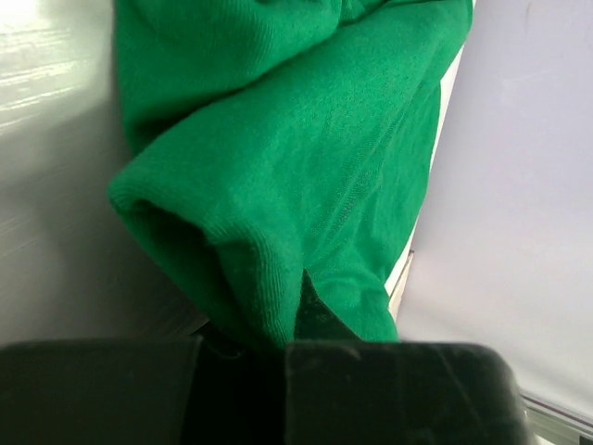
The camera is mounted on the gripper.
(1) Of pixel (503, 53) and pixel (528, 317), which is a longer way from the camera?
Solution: Pixel (528, 317)
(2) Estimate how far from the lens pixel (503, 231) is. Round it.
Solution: 69cm
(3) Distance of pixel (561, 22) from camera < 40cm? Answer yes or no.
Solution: No
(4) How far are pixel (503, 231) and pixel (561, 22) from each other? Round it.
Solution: 35cm
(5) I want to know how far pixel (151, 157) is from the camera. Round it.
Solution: 6cm
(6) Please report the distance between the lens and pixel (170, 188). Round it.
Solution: 6cm
